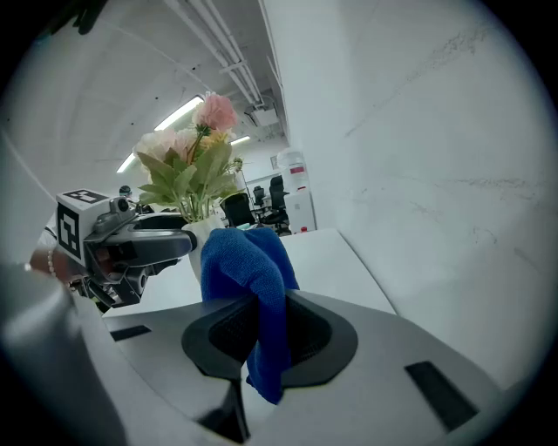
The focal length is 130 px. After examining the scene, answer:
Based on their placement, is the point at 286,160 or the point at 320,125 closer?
the point at 320,125

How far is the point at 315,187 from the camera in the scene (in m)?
0.978

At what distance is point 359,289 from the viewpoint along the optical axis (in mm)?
235

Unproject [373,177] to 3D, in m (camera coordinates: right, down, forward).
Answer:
(0.179, -0.083, 0.211)

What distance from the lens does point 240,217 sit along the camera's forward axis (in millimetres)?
2120

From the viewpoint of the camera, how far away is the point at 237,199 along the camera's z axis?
6.912 ft

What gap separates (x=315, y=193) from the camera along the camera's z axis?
106.4 cm

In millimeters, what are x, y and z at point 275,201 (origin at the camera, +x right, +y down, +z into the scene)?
(-40, -365, 2408)

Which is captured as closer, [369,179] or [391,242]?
[391,242]

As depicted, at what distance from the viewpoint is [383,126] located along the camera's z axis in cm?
14.0

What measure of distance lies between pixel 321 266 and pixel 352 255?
0.320 feet

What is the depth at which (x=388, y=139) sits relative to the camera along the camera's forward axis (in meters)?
0.140

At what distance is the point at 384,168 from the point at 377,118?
8.0cm

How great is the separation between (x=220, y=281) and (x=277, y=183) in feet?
7.949

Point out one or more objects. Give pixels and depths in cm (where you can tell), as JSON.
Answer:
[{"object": "blue cloth", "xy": [248, 270], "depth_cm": 7.7}, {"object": "vase", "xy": [200, 233]}]

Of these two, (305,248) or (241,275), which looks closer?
(241,275)

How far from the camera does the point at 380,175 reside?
0.188 m

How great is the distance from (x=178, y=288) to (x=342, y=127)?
2.311ft
